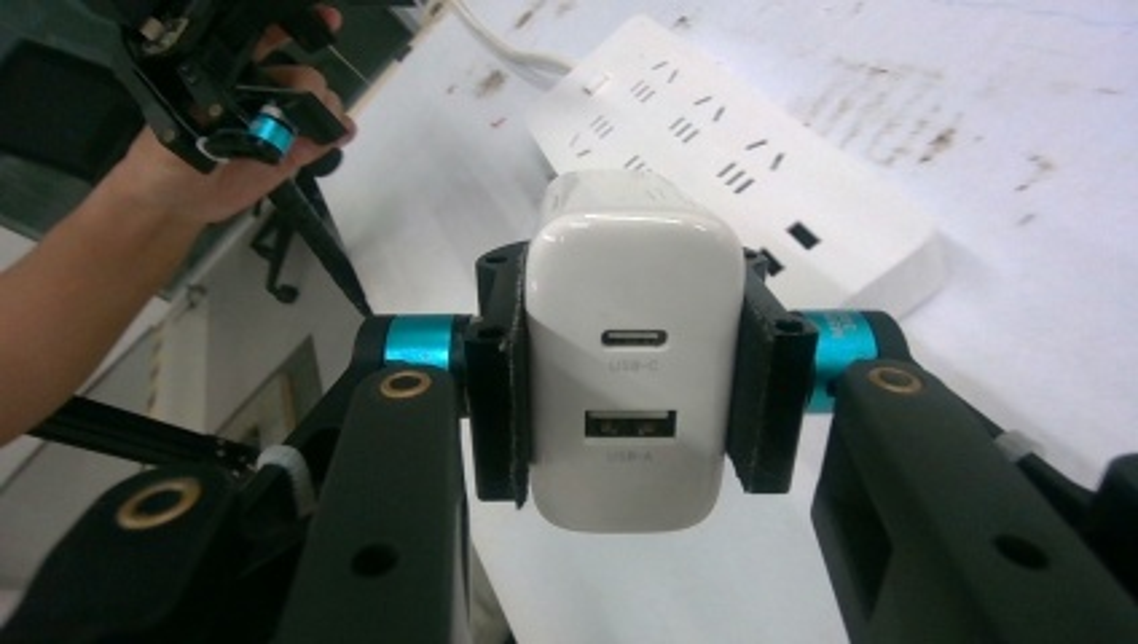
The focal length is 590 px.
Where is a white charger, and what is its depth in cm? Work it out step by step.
Position in the image: (632, 363)
Edges: (532, 351), (734, 351)
Span in the image = 734 − 532 = 202 px
True span ≈ 3.2 cm
Distance from the camera = focal length × true span ÷ span in the image = 590 × 3.2 ÷ 202 = 9.3 cm
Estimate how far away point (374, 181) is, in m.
0.47
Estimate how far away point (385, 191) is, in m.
0.45
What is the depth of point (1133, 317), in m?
0.16
